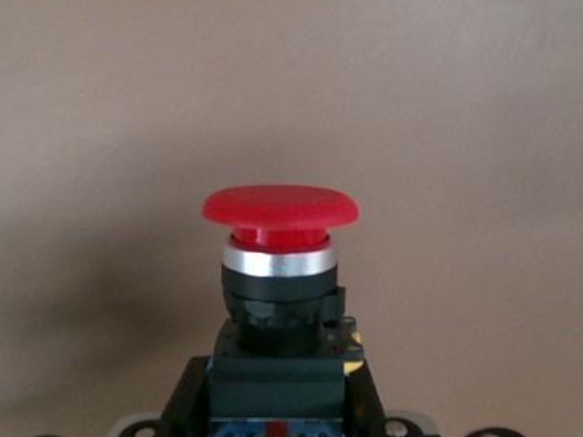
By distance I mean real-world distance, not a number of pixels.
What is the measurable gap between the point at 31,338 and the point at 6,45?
0.195 m

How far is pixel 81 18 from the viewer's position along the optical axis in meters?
0.329

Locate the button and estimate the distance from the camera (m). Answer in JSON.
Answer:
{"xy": [279, 271], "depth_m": 0.125}

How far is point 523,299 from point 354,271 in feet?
0.385

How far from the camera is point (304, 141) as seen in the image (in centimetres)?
34.3

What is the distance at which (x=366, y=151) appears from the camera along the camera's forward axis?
343 mm

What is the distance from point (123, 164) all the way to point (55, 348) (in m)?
0.139

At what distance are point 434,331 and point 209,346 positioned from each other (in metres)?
0.154

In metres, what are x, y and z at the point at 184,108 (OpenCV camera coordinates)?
(-0.067, -0.070, 0.340)

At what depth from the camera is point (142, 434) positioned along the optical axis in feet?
0.392

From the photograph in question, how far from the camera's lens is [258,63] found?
0.332 metres

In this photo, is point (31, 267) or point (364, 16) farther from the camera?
point (31, 267)

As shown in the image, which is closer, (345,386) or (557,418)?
(345,386)

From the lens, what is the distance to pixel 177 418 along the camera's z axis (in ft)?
0.421

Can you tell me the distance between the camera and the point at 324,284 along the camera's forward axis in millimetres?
130

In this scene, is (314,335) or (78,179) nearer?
(314,335)

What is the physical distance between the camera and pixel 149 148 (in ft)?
1.139

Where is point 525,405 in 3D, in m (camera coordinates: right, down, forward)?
(0.166, 0.133, 0.382)
